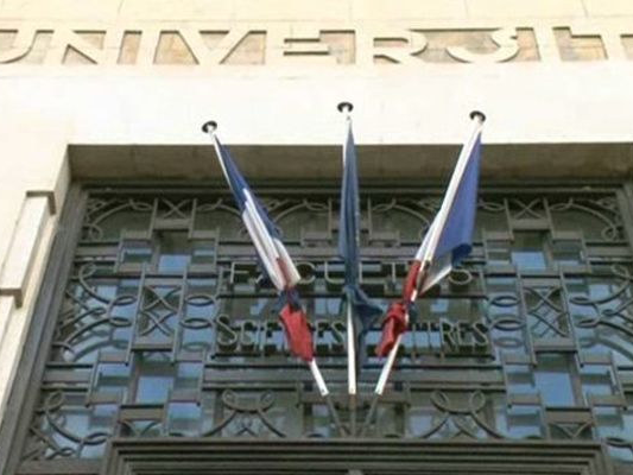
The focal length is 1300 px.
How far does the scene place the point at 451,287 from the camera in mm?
9136

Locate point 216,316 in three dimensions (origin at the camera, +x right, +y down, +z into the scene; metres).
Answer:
(-0.69, 0.54, 8.94)

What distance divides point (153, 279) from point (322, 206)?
4.87 ft

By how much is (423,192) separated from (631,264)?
5.45ft

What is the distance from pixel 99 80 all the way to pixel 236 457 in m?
4.00

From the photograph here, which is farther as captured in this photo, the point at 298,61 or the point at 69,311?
the point at 298,61

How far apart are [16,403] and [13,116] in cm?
278

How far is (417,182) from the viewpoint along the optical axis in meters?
10.0

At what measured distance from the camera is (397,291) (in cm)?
913

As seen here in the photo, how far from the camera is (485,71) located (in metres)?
10.6

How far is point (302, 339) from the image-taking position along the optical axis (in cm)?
819

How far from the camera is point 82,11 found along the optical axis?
37.1ft

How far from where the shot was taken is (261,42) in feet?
36.2

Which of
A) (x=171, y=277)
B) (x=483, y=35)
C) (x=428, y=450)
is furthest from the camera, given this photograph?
(x=483, y=35)

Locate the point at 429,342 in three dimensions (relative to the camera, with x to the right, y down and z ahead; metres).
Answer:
(0.76, 0.71, 8.73)

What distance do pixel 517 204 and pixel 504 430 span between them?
2280mm

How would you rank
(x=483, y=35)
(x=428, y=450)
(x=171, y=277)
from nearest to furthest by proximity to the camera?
(x=428, y=450), (x=171, y=277), (x=483, y=35)

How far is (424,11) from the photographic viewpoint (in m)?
11.3

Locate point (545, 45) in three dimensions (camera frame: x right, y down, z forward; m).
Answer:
(1.91, -1.60, 10.87)

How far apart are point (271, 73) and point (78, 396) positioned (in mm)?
3443

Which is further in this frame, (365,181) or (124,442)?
(365,181)

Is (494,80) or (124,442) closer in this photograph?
(124,442)

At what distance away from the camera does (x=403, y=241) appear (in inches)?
377
